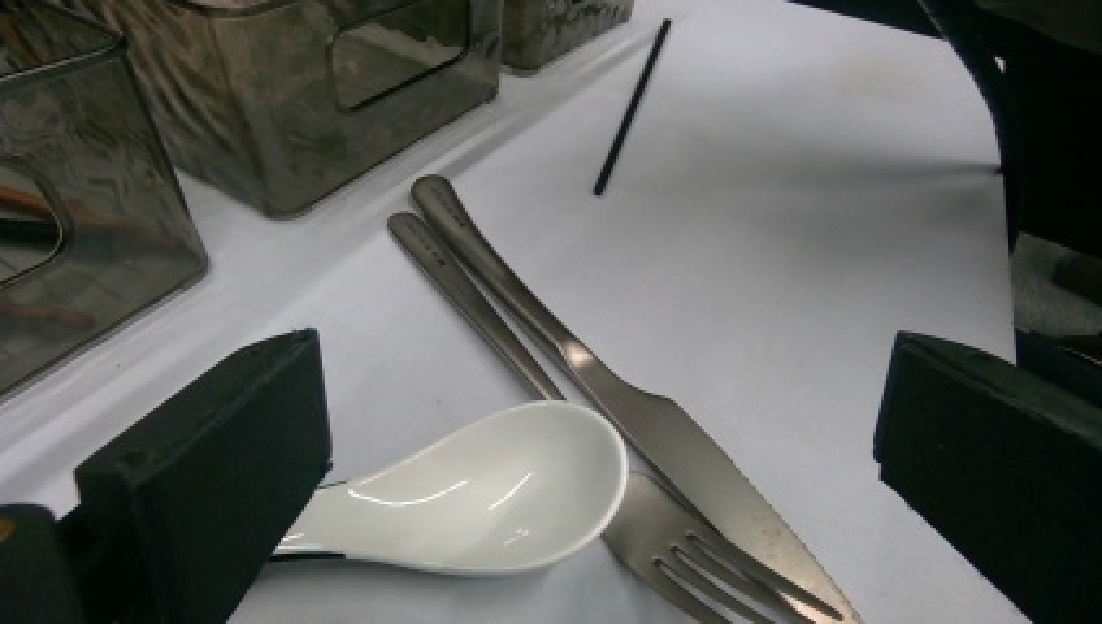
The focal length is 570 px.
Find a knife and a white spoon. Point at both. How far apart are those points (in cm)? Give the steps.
Knife: pixel (656, 425), depth ≈ 16.9 cm
White spoon: pixel (495, 503), depth ≈ 14.2 cm
Difference in the image plane ≈ 4.8 cm
Depth difference = 16.9 - 14.2 = 2.7 cm
Straight-line distance = √(difference in the image plane² + depth difference²) = √(4.8² + 2.7²) = 5.5 cm
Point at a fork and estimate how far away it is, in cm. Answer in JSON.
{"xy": [671, 549], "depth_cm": 14.4}
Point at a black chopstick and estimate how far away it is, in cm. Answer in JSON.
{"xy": [658, 40], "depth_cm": 38.8}
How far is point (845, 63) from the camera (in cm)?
40.2
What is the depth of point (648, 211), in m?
0.251
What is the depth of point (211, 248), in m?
0.204
